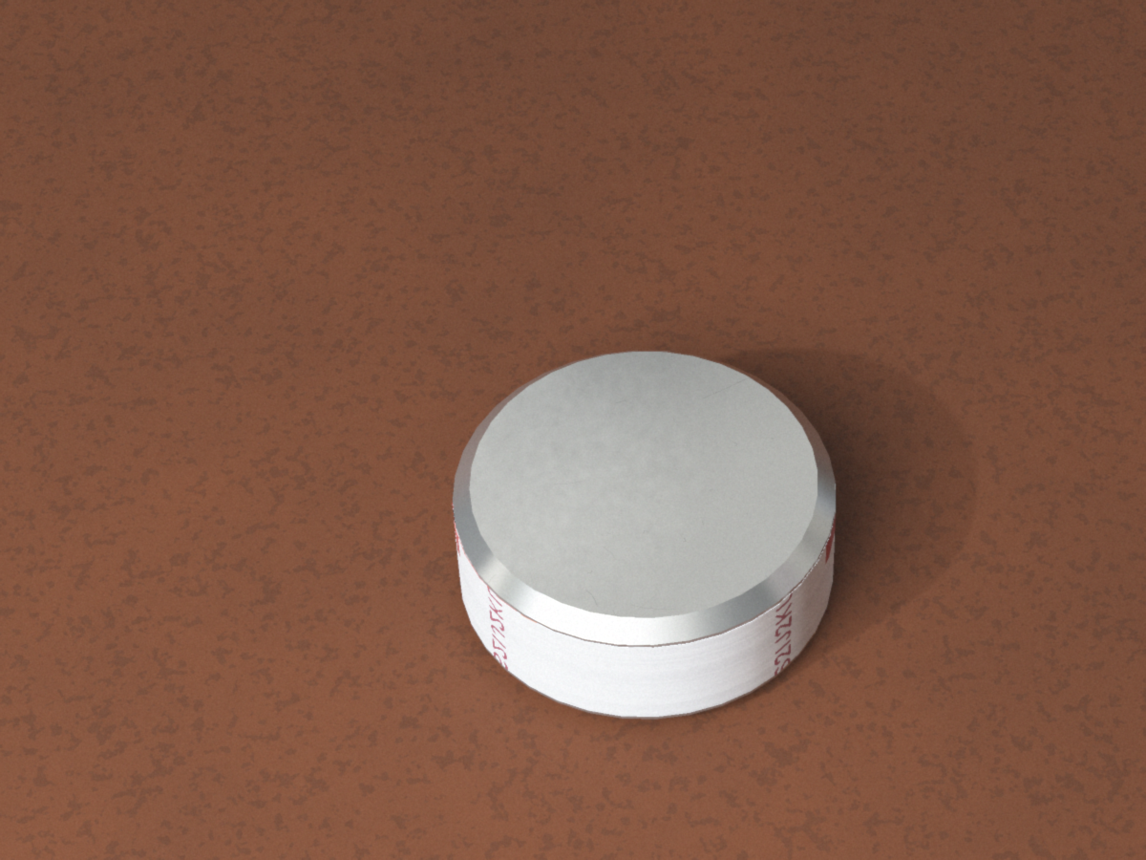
depth to pixel (737, 647) - 66 centimetres
pixel (489, 419) distance from lens - 69 centimetres
which nearer the can located at (645, 533) or pixel (97, 86) - The can located at (645, 533)
sensor-to-pixel (743, 598) distance - 65 centimetres
deeper object, pixel (416, 204) vs pixel (613, 606) - Pixel (416, 204)
pixel (117, 617) camera range - 70 centimetres
